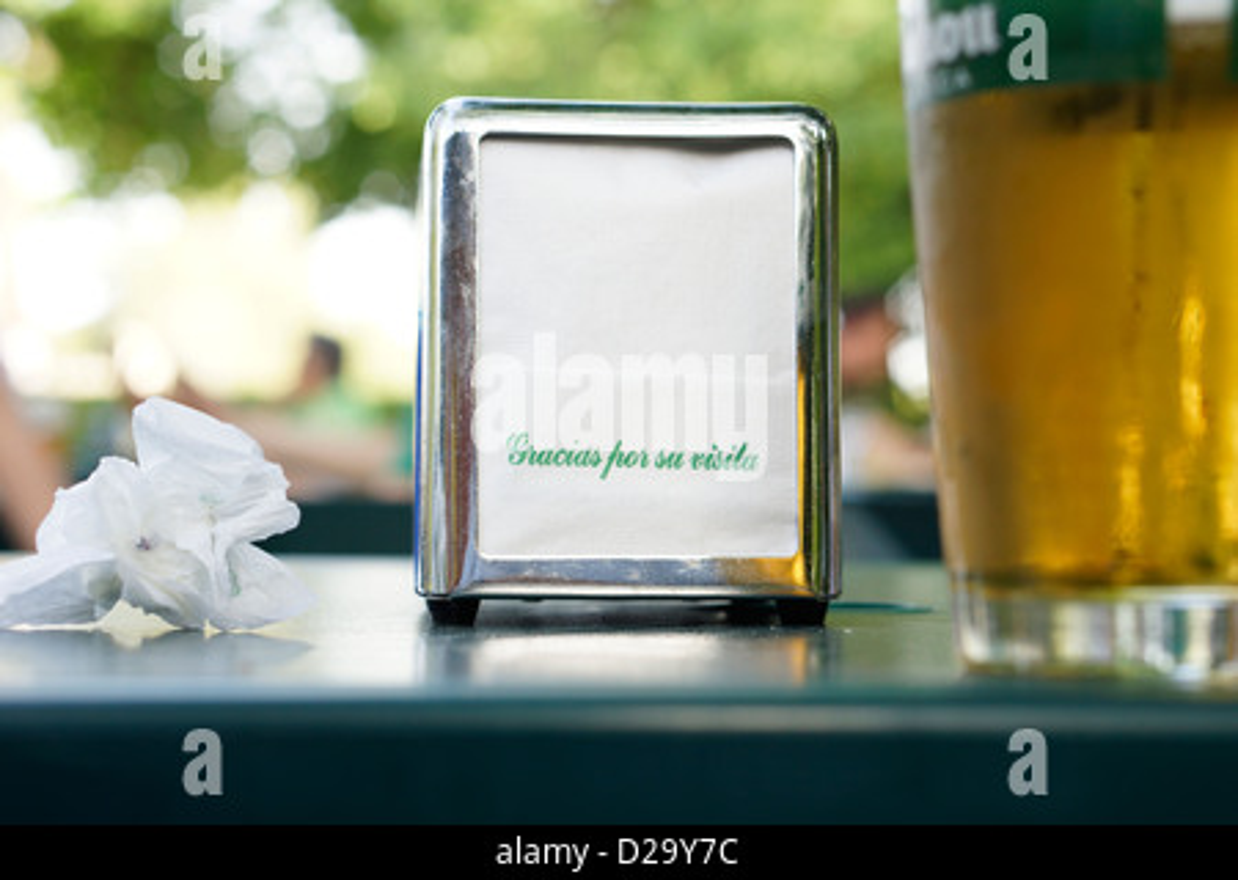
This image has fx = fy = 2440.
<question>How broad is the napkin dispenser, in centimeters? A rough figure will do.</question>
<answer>10 cm</answer>
